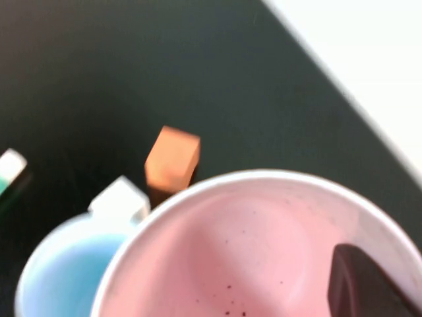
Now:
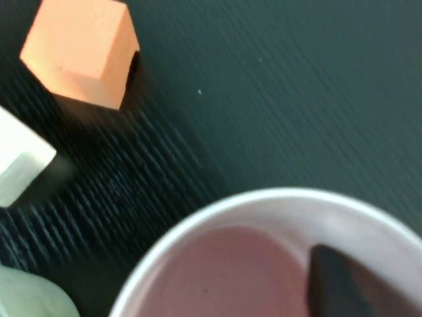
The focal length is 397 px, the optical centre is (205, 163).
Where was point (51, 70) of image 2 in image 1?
[158, 169]
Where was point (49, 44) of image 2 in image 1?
[160, 156]
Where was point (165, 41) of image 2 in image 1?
[213, 160]
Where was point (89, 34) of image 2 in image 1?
[180, 153]
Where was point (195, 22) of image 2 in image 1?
[231, 152]
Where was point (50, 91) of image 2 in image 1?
[149, 180]
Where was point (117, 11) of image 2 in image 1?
[195, 144]
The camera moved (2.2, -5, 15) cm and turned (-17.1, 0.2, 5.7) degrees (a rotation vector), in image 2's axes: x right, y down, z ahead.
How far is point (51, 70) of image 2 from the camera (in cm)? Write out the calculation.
Same point in image 1: (158, 169)
Lens distortion: small
Without the rotation = (158, 169) rotated by (17.1, -0.2, -5.7) degrees = (149, 53)
Shift in x = 149 - 51 = 98 px
Pixels from centre = 149 - 205 = -56 px
Depth = (focal length × move right - pixels from centre × move ahead) / shift = (397 × 2.2 - (-56) × 15) / 98 = (873.4 - (-840)) / 98 = 1713.4 / 98 = 17.5 cm
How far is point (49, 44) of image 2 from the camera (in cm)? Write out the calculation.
Same point in image 1: (160, 156)
Lens distortion: small
Without the rotation = (160, 156) rotated by (17.1, -0.2, -5.7) degrees = (150, 38)
Shift in x = 150 - 49 = 101 px
Pixels from centre = 150 - 205 = -55 px
Depth = (focal length × move right - pixels from centre × move ahead) / shift = (397 × 2.2 - (-55) × 15) / 101 = (873.4 - (-825)) / 101 = 1698.4 / 101 = 16.8 cm
